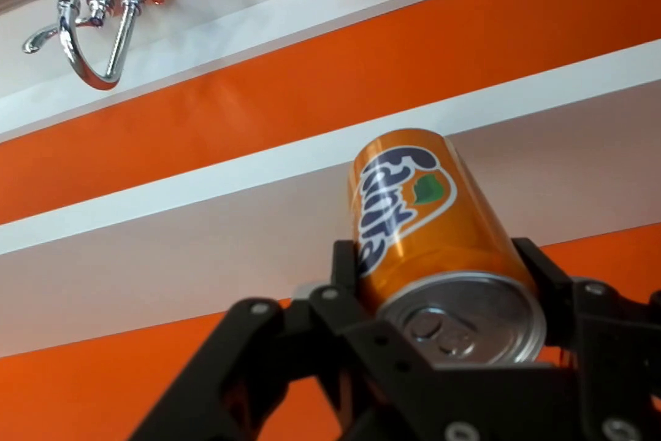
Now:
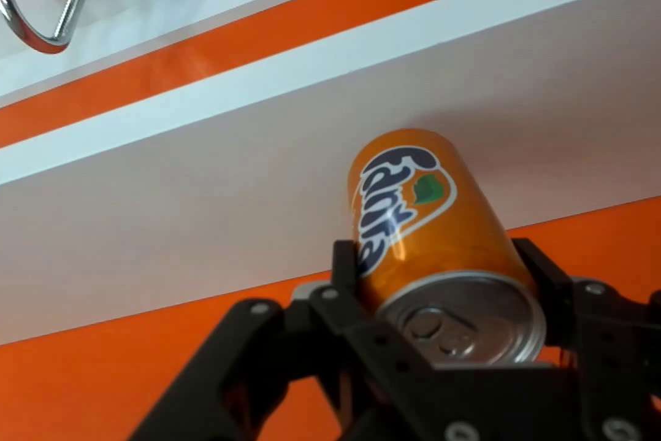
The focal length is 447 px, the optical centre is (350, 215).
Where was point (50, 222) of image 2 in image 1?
[141, 251]
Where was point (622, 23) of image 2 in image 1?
[589, 119]
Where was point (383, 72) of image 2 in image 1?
hidden
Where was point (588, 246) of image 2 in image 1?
[573, 269]
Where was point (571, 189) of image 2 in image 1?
[558, 224]
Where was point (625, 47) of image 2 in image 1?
[593, 132]
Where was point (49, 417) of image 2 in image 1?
[114, 409]
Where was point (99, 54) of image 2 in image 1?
[137, 81]
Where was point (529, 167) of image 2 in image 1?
[523, 209]
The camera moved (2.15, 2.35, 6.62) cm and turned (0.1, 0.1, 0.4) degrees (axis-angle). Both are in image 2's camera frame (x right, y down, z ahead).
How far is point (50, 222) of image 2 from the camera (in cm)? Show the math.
In image 1: (141, 251)
Lens distortion: small
Corrected for the turn = (141, 251) rotated by (-0.1, -0.1, -0.4) degrees = (140, 253)
Disparity in x = 140 − 50 = 90 px
Pixels from centre = 140 − 350 = -210 px
Depth = (focal length × move right − pixels from centre × move ahead) / disparity = (447 × 2.15 − (-210) × 6.62) / 90 = (961.05 − (-1390.2)) / 90 = 2351.25 / 90 = 26.1 cm
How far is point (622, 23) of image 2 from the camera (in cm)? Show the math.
In image 1: (589, 119)
Lens distortion: small
Corrected for the turn = (589, 119) rotated by (-0.1, -0.1, -0.4) degrees = (587, 118)
Disparity in y = 118 − 23 = 95 px
Pixels from centre = 118 − 215 = -97 px
Depth = (focal length × move down − pixels from centre × move ahead) / disparity = (447 × 2.35 − (-97) × 6.62) / 95 = (1050.45 − (-642.14)) / 95 = 1692.59 / 95 = 17.8 cm
